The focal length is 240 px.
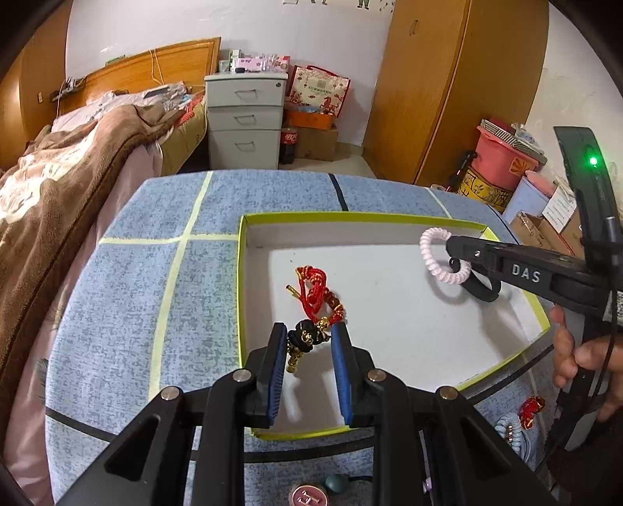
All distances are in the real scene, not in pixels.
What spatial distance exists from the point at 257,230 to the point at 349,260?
79mm

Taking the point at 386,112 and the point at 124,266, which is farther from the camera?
the point at 386,112

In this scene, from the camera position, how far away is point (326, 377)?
13.3cm

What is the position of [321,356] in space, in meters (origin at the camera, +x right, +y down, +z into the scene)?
(0.008, 0.055, 0.142)

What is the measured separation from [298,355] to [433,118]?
1.05 m

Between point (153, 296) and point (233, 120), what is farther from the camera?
point (233, 120)

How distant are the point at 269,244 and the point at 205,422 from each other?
0.16 meters

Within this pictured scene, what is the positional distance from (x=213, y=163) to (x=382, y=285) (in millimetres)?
1263

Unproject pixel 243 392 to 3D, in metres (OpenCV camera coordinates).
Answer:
(-0.020, 0.039, 0.066)

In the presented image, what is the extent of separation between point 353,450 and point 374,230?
0.17 meters

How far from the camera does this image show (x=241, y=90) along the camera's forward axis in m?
0.86

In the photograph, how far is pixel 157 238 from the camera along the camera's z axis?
188 mm

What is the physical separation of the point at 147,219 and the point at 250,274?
0.440ft

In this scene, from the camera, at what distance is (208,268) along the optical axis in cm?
17.5

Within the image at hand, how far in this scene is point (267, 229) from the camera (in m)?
0.18

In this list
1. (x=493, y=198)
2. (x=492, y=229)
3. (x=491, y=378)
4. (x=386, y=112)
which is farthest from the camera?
(x=386, y=112)

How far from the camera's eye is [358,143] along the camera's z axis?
62.78 inches

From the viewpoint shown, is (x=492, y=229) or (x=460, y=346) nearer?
(x=460, y=346)

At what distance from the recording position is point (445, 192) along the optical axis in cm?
33.2

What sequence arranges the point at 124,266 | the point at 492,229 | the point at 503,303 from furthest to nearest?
the point at 492,229 > the point at 503,303 > the point at 124,266

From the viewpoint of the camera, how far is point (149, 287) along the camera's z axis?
15.3 cm

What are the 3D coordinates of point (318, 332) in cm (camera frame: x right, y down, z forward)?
(0.5, 3.4, 12.1)

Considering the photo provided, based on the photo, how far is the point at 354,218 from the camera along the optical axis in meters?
0.20
